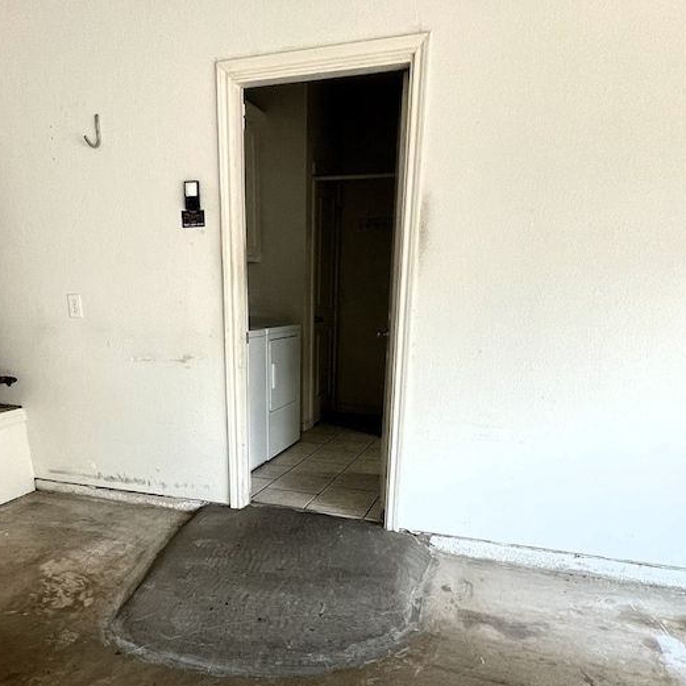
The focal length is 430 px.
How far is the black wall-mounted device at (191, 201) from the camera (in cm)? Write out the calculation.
Edges: (191, 180), (193, 228)
Real span ≈ 22.6 cm
Span in the image = √((193 - 191)² + (228 - 180)²) = 48 px
Distance = focal length · real span / span in the image = 430 · 22.6 / 48 = 202.5 cm
